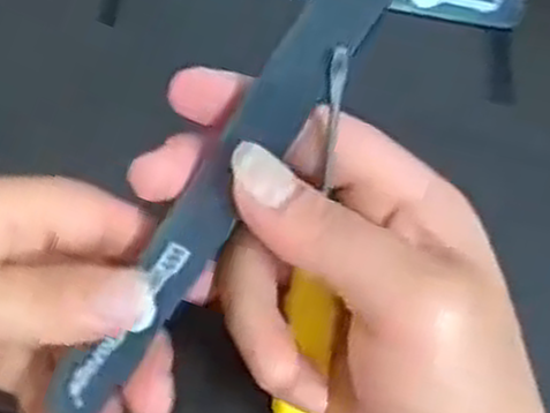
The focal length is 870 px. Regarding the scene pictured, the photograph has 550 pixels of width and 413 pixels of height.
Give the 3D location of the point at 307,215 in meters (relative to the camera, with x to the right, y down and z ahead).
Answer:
(0.008, 0.002, 0.259)

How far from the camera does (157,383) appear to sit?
0.915ft

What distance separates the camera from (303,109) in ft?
0.883

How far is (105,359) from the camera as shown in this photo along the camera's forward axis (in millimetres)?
273

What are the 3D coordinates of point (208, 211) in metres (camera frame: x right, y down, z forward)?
(-0.021, 0.002, 0.273)

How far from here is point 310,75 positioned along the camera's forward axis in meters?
0.267

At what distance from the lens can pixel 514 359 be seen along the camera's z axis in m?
0.274

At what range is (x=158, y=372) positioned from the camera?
0.281m

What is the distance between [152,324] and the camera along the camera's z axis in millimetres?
272

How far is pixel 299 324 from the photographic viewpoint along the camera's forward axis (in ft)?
0.952

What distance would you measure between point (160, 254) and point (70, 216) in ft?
0.110

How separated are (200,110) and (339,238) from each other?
0.060 m

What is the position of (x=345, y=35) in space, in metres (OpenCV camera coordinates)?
(0.020, -0.051, 0.267)

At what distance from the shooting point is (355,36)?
0.267m
